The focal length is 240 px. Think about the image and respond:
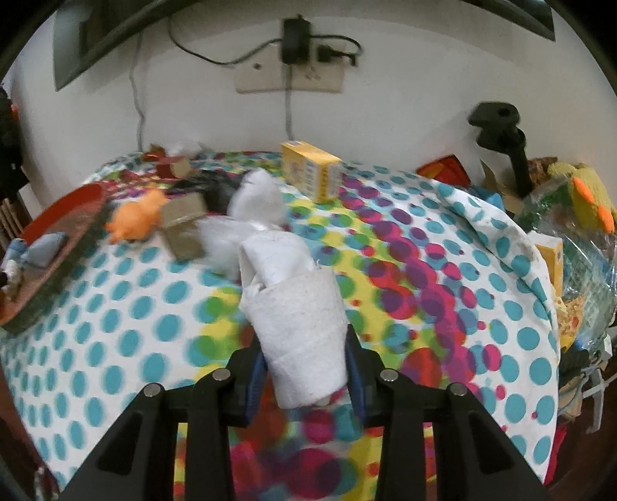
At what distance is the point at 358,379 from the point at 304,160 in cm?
23.0

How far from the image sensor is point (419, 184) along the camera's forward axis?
307 millimetres

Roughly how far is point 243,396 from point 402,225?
0.226m

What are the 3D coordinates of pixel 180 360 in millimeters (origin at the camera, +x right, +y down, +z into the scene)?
(-85, 65, 138)

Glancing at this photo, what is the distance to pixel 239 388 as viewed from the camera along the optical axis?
7.1 centimetres

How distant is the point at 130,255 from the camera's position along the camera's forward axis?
0.686 ft

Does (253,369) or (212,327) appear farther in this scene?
(212,327)

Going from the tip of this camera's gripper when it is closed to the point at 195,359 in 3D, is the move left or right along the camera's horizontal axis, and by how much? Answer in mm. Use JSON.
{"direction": "left", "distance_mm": 74}

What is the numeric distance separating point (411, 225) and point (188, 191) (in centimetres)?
24.6

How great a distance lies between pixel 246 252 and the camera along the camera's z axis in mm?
113

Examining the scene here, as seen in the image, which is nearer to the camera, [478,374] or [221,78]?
[478,374]

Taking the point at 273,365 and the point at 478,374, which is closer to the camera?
the point at 273,365

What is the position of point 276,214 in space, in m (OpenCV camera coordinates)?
(-0.025, -0.046, 0.205)

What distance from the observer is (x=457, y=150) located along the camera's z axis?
0.924ft

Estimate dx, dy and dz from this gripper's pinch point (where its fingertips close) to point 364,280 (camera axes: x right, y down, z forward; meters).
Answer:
(0.048, -0.025, 0.057)

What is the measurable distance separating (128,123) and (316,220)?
0.535 metres

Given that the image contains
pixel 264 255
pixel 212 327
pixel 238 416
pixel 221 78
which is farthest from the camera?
pixel 221 78

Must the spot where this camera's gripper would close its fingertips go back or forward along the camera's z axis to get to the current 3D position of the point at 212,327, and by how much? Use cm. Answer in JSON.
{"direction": "forward", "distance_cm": 2.8}

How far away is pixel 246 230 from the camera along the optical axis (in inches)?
6.90

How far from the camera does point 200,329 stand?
0.510 feet

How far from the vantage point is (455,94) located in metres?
0.221

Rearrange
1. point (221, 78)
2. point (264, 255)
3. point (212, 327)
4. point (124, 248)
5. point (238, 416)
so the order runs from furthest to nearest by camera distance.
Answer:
point (221, 78) > point (124, 248) > point (212, 327) > point (264, 255) > point (238, 416)

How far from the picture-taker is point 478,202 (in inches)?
8.23

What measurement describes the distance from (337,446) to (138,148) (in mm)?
650

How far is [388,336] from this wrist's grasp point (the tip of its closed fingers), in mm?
63

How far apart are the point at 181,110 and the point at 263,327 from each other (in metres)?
0.461

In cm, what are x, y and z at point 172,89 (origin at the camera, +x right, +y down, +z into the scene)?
(-25.2, -33.7, 30.4)
